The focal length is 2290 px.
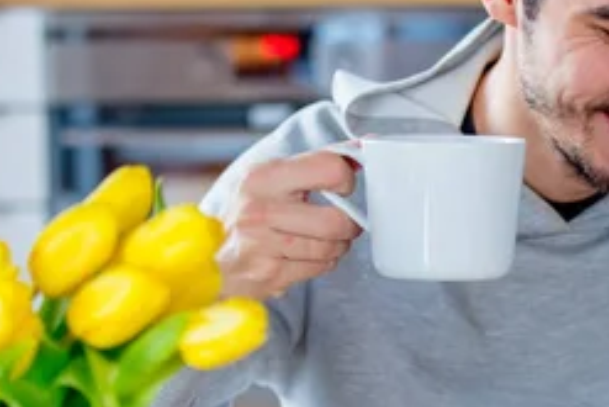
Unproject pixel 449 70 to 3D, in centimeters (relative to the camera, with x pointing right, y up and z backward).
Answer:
(12, 11, -182)

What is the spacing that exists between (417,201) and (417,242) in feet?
0.08

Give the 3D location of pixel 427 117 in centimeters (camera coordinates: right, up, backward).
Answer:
(10, 7, -180)

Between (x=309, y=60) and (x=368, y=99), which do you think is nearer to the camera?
(x=368, y=99)

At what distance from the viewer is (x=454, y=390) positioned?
5.68ft

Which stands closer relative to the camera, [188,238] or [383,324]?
[188,238]

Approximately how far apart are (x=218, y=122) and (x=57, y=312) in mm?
1928

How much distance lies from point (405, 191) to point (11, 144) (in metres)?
1.71

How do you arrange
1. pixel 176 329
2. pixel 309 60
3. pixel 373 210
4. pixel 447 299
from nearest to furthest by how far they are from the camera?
1. pixel 176 329
2. pixel 373 210
3. pixel 447 299
4. pixel 309 60

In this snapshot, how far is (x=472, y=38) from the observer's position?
5.91 feet

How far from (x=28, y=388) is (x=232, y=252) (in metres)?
0.43

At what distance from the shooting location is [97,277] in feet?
3.49

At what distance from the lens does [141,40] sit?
9.79ft

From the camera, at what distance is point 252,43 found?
117 inches

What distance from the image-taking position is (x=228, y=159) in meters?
3.01

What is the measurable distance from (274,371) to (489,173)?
44cm

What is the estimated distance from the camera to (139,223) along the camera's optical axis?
1097mm

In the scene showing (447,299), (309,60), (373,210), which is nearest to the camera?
(373,210)

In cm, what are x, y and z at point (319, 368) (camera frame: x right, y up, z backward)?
(1, -13, -175)

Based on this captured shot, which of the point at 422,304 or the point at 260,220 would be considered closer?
the point at 260,220

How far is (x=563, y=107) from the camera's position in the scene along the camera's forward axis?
165cm

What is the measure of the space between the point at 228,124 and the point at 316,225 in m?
1.56

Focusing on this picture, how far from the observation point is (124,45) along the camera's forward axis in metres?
2.98
